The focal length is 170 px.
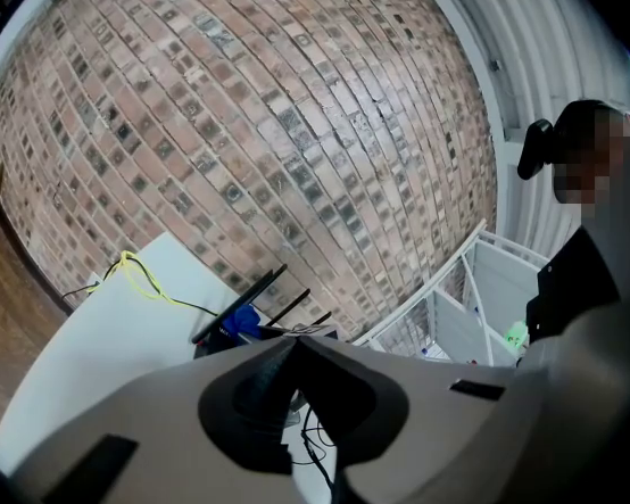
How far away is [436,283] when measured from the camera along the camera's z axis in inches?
34.23

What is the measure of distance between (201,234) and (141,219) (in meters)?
0.197

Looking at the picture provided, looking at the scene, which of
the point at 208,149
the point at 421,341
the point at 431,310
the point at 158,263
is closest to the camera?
the point at 158,263

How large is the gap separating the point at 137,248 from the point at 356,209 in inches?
29.14

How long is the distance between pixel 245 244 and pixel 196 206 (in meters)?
0.182

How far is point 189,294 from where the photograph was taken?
0.345m

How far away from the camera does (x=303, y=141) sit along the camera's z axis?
439 mm

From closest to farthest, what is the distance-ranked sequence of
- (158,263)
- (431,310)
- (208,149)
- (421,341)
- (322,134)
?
(158,263)
(208,149)
(322,134)
(431,310)
(421,341)

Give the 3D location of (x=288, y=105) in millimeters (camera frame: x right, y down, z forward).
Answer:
(-65, -407, 383)

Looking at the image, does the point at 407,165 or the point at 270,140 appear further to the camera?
the point at 407,165

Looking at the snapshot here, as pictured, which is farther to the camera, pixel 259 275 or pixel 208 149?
pixel 259 275

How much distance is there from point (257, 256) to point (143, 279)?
12.89 inches

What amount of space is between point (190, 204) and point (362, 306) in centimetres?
81.5

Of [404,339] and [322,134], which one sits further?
[404,339]

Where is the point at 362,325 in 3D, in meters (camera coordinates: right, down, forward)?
(0.259, 0.399, 0.884)

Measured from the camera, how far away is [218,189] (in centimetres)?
41.2

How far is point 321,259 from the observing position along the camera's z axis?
618 millimetres

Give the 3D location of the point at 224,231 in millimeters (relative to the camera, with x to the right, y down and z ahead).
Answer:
(-267, -61, 463)

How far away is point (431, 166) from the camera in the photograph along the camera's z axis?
24.83 inches

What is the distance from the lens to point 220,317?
0.848 feet

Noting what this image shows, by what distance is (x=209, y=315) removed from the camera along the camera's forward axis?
360mm

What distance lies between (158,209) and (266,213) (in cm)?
32.3

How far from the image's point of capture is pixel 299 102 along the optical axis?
1.276 ft
